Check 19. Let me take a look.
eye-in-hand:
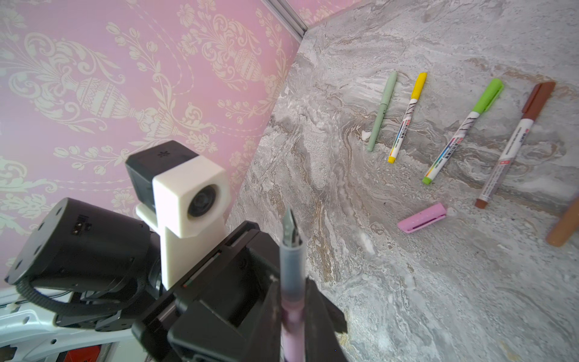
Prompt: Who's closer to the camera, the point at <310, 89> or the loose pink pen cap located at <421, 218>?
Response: the loose pink pen cap located at <421, 218>

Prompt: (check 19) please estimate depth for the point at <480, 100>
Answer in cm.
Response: ~25.4 cm

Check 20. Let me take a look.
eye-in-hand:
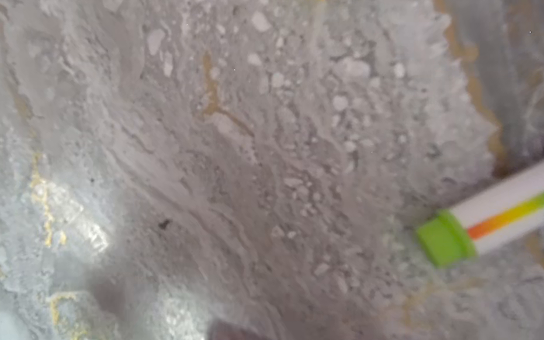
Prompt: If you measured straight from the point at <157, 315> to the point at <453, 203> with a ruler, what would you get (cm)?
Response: ~7.7 cm

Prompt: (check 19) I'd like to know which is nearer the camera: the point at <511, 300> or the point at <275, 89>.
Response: the point at <511, 300>

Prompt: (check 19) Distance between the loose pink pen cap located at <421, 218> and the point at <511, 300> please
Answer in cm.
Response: ~10.0 cm

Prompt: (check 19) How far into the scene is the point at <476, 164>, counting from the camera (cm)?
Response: ~24.4 cm

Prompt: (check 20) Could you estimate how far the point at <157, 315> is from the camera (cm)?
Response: ~10.3 cm

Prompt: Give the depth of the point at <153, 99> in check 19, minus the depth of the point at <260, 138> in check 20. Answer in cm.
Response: 44.8 cm

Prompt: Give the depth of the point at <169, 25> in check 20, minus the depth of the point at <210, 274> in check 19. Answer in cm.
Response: -5.4 cm

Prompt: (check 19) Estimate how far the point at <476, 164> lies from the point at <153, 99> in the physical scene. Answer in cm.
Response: ~68.6 cm

